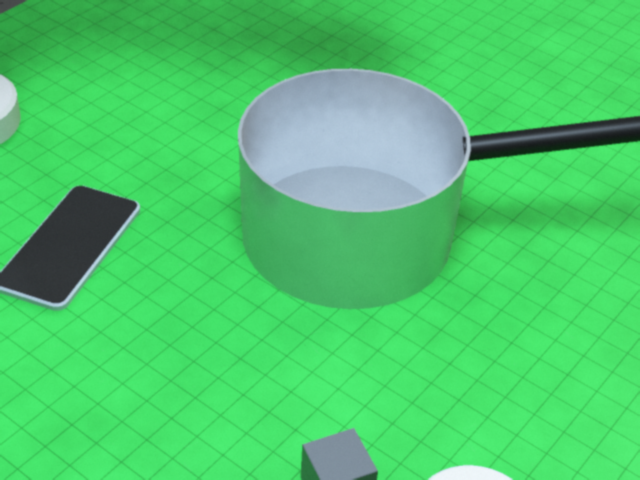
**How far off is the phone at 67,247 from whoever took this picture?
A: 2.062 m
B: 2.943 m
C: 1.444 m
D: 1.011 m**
D

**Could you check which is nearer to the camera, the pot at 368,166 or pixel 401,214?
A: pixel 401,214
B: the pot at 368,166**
A

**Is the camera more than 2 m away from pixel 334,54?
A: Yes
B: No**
B

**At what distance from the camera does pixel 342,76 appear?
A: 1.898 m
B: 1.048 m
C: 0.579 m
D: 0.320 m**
B

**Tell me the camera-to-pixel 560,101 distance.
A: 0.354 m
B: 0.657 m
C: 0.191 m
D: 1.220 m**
D

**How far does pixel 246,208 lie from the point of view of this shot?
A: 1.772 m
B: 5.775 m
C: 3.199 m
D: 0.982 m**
D

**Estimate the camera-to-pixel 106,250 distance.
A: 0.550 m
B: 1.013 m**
B

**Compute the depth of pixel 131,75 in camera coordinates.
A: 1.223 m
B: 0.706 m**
A

